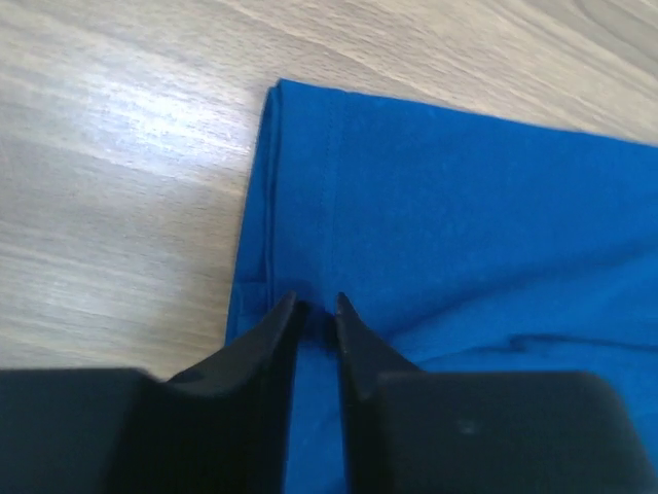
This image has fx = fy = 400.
Could you work out the distance between the point at (297,415) and the point at (473,215), in cm?
=> Looks like 11.9 cm.
The point at (169,95) closer than the point at (495,25)?
=> Yes.
What's the camera depth reading for the point at (473,215), in cm?
=> 18.4 cm or so.
Quick one: depth of the point at (589,200), in cm?
=> Looks like 19.9 cm.
Depth reading at the point at (614,173), in cm?
=> Estimated at 20.0 cm.
Estimate, in the real 3D scene, the distance from the point at (495,25) to the point at (589,200). Measure in cm.
=> They're about 9.6 cm apart.
